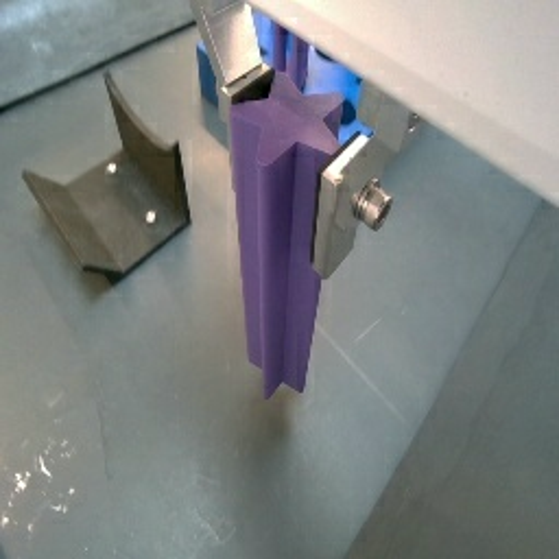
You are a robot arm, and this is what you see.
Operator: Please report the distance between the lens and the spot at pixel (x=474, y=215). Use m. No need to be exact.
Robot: 0.37 metres, roughly.
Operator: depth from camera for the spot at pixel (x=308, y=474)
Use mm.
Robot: Approximately 244 millimetres.
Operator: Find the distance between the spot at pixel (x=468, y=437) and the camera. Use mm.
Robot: Approximately 226 millimetres.
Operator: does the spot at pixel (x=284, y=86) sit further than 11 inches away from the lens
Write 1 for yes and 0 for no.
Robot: 0
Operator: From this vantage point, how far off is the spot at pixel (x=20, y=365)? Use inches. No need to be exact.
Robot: 11 inches, roughly.
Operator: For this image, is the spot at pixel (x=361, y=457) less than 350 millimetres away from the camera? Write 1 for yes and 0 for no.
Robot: 1
